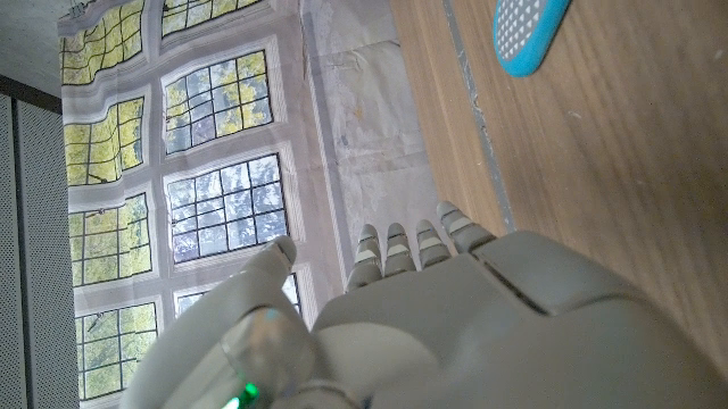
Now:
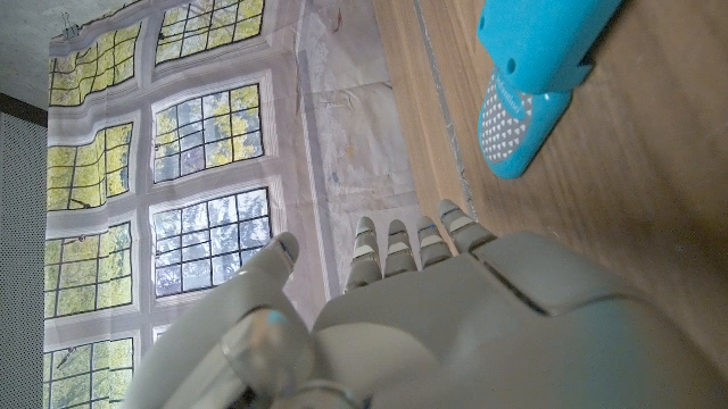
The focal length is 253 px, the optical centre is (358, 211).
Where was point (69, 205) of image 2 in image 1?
[88, 180]
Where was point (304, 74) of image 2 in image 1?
[310, 37]
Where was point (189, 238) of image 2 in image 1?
[203, 205]
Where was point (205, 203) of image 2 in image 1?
[217, 172]
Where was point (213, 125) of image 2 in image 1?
[221, 94]
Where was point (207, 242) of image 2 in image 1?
[221, 209]
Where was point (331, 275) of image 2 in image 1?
[343, 236]
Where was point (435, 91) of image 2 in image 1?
[446, 23]
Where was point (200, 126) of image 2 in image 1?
[209, 96]
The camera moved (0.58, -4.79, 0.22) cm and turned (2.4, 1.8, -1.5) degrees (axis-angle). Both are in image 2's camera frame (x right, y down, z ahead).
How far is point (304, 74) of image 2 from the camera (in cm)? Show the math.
Same point in image 1: (310, 37)
Lens distortion: small, but non-square pixels can throw off triangulation
Depth ≈ 55.5 cm
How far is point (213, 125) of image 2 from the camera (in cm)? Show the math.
Same point in image 1: (221, 94)
Lens distortion: small, but non-square pixels can throw off triangulation
Depth ≈ 55.7 cm
